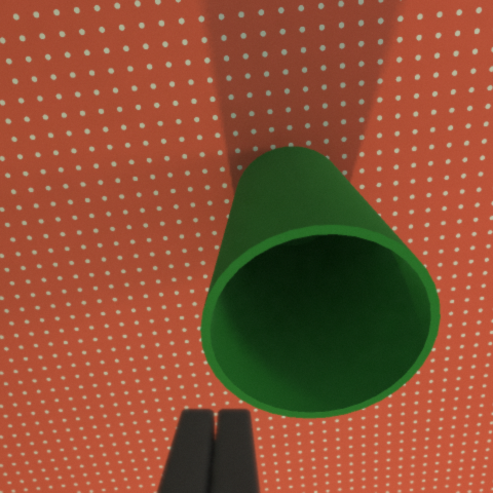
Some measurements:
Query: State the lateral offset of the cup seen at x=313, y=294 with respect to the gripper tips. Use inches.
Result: 1.3 in right.
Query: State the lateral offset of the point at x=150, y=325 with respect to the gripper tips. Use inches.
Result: 2.0 in left.
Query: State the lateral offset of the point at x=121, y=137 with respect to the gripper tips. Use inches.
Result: 2.1 in left.
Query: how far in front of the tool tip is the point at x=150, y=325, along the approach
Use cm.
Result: 17.5 cm.
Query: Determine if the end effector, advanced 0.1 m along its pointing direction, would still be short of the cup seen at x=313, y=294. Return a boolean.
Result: True
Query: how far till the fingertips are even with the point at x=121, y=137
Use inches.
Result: 6.7 in.
